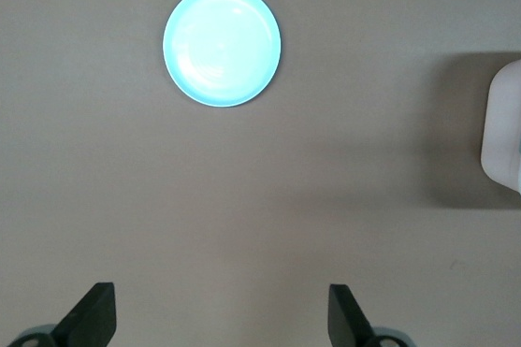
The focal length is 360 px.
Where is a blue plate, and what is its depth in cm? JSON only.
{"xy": [222, 45], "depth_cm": 58.1}
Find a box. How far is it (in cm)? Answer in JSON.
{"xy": [513, 136], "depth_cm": 49.9}
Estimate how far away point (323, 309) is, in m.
0.666
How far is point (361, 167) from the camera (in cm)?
61.4
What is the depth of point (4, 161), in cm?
63.8
